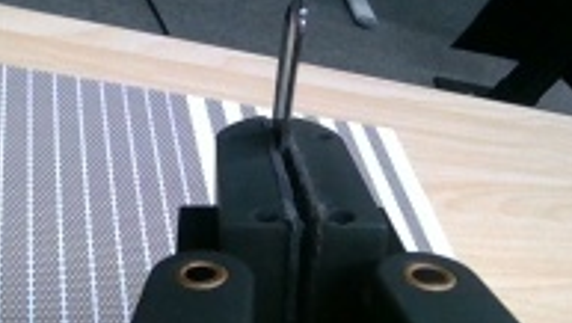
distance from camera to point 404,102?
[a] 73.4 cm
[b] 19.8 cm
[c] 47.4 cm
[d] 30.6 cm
c
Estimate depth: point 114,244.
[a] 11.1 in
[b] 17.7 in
a
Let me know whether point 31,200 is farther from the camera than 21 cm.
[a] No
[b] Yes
b
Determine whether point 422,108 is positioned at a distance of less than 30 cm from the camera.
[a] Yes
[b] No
b
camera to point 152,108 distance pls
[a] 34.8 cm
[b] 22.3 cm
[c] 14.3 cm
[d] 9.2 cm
a
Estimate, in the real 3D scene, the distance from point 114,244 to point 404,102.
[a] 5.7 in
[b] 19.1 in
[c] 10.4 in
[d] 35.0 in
c
